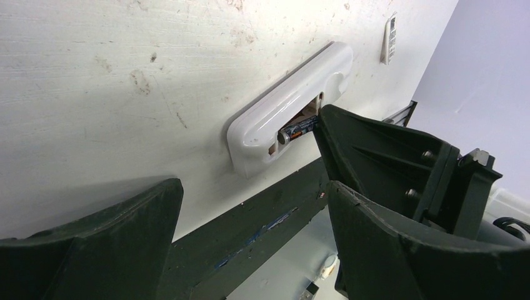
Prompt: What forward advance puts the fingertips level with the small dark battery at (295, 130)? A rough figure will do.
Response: 0.05 m.

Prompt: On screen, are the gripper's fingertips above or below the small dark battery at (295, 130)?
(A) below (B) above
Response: (A)

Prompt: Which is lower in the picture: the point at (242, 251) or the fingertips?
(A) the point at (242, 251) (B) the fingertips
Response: (A)

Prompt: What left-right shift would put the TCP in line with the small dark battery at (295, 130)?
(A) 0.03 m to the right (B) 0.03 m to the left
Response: (A)

